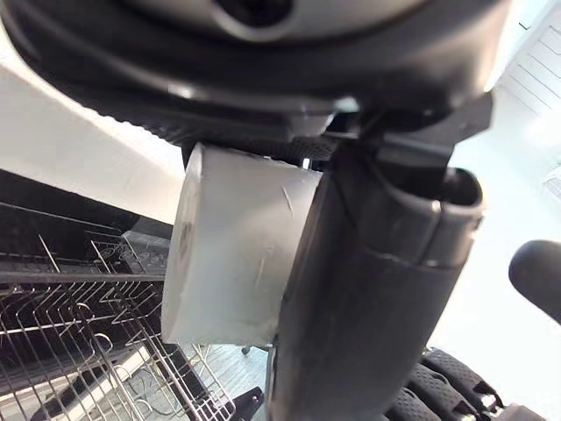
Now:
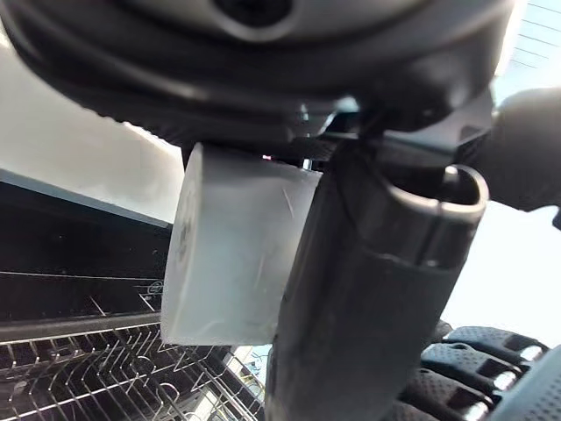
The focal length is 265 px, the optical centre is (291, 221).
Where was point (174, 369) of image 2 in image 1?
[113, 321]
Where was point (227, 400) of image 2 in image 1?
[159, 359]
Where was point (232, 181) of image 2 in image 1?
moved
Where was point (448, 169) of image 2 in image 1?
on the gripper
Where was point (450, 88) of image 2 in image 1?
on the gripper
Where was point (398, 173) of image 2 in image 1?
on the gripper
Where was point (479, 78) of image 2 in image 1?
on the gripper
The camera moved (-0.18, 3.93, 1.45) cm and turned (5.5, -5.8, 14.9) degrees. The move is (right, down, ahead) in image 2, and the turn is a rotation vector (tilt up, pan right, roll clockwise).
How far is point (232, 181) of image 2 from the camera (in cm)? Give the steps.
Same point in image 1: it moved, so can't triangulate
Estimated depth ≈ 7.9 cm
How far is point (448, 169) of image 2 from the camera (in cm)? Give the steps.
Same point in image 1: it moves with the camera, so can't triangulate
Estimated depth ≈ 5.8 cm
